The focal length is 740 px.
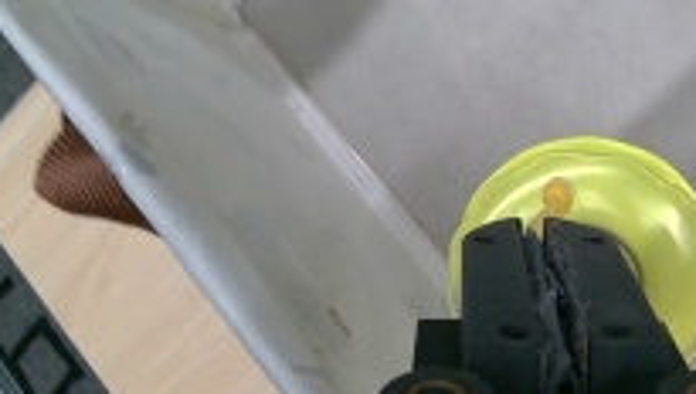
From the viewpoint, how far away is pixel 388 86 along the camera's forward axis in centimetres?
36.5

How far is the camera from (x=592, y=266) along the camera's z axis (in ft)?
0.37

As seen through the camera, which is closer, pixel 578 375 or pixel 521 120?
pixel 578 375

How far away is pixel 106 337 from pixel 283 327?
0.27 m

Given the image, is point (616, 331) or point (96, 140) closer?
point (616, 331)

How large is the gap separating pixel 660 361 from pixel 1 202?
0.45m

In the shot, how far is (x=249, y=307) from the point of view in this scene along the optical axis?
18.0 cm

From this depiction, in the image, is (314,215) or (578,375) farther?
(314,215)

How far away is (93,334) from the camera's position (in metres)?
0.43

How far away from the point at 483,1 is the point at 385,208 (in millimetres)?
109

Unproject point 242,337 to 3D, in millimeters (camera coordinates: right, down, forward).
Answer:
(-24, 33, 178)

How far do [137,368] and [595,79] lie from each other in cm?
28.8

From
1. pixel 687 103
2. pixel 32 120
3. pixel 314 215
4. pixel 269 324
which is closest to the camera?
pixel 269 324

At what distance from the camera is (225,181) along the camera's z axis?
0.750 feet

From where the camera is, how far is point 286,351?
178mm

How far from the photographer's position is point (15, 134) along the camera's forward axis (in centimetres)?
45.9

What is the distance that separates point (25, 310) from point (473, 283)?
4.196 feet

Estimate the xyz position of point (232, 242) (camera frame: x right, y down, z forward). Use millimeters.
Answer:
(-29, 12, 199)

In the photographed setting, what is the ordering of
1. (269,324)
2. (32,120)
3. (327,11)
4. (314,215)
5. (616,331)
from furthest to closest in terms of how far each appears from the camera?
(32,120), (327,11), (314,215), (269,324), (616,331)

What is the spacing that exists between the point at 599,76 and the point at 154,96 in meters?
0.20

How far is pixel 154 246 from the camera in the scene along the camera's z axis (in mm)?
421

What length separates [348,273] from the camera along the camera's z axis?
26.0 cm

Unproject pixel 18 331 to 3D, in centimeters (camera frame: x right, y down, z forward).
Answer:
(-52.1, 21.9, 126.5)
